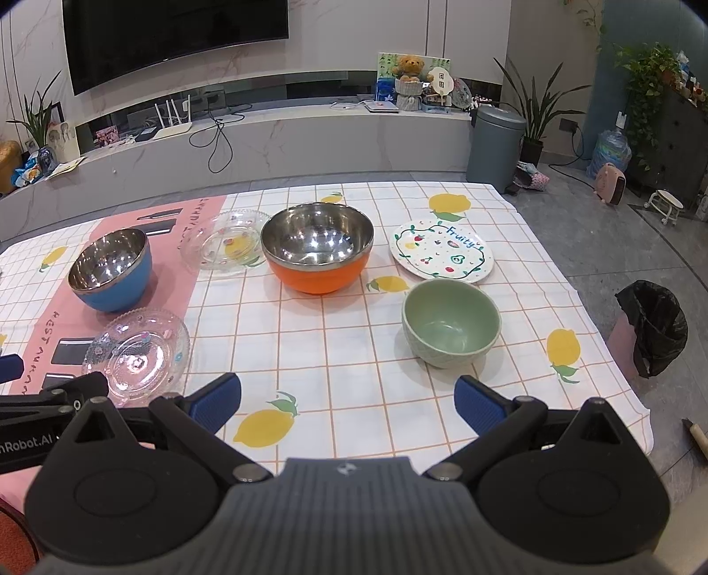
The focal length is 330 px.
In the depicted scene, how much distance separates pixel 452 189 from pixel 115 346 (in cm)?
63.2

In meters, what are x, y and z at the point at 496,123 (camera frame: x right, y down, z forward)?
(0.668, -0.793, 1.248)

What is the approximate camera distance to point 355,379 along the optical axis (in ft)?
1.060

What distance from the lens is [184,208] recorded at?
0.565 m

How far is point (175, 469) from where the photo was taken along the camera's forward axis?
0.051 m

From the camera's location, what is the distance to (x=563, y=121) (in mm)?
1676

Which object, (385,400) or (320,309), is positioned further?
(320,309)

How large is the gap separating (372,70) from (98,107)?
157.2 cm

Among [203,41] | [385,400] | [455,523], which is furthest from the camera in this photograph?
[203,41]

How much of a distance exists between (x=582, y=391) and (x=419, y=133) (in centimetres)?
148.7

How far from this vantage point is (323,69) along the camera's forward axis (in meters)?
1.404

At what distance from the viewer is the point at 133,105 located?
1318 mm

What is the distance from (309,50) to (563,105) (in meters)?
1.627

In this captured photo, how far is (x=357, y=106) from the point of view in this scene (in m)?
1.489

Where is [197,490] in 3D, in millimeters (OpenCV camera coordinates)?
(-27, 34, 47)

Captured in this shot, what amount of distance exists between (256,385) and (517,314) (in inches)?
12.60

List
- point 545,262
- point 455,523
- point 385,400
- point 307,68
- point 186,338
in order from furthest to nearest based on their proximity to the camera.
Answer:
point 307,68, point 545,262, point 186,338, point 385,400, point 455,523

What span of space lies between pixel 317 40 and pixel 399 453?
5.751 ft

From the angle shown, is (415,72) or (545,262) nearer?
(545,262)

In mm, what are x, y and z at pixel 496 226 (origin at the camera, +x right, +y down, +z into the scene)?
(254, -123, 523)

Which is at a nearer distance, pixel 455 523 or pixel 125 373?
pixel 455 523

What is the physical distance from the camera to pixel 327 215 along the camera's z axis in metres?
0.415

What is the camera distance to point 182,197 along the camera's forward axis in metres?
1.459
